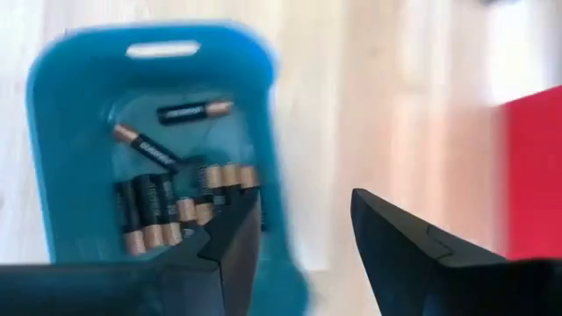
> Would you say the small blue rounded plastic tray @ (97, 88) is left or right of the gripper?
For the small blue rounded plastic tray @ (97, 88), it's left.
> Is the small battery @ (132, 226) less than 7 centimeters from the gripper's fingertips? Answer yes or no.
no
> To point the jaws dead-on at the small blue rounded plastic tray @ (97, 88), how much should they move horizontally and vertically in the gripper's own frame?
The in-plane displacement from the gripper axis to the small blue rounded plastic tray @ (97, 88) amounts to 108 millimeters left and 37 millimeters up.
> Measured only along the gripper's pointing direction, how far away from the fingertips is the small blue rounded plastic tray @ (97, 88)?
Approximately 57 millimeters.
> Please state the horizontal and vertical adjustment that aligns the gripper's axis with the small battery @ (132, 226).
To line the gripper up with the small battery @ (132, 226) in its own frame, it should move 98 millimeters left and 42 millimeters down.
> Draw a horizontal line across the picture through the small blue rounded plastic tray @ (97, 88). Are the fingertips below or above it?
The fingertips appear below the small blue rounded plastic tray @ (97, 88) in the picture.
